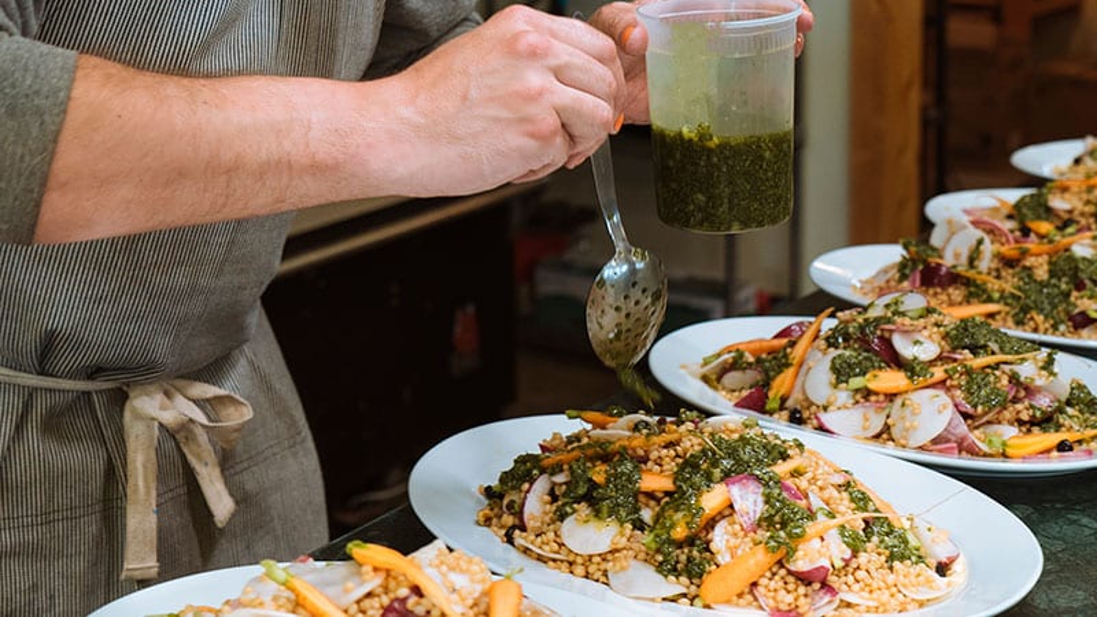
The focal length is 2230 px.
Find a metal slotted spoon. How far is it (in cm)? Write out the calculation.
Pixel: (623, 287)
Opposite edges: (606, 139), (634, 385)
Size in pixels = √((634 − 606)² + (385 − 139)²) = 248 px
Actual size ≈ 16.8 cm
Distance from the camera = focal length × actual size / size in pixels = 2230 × 16.8 / 248 = 151.1 cm
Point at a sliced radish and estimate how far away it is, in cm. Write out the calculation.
Pixel: (643, 582)
Opposite edges: (609, 576), (687, 590)
Size in pixels = √((687 − 609)² + (590 − 576)²) = 79 px
Actual size ≈ 4.7 cm
Distance from the camera = focal length × actual size / size in pixels = 2230 × 4.7 / 79 = 132.7 cm
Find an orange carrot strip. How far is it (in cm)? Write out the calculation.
Pixel: (757, 564)
Opposite edges: (701, 594), (876, 514)
Size in pixels = √((876 − 701)² + (594 − 514)²) = 192 px
Actual size ≈ 11.3 cm
Distance from the camera = focal length × actual size / size in pixels = 2230 × 11.3 / 192 = 131.2 cm
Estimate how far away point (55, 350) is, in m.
1.454
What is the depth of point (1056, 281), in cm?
179.3
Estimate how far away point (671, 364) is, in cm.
167.2
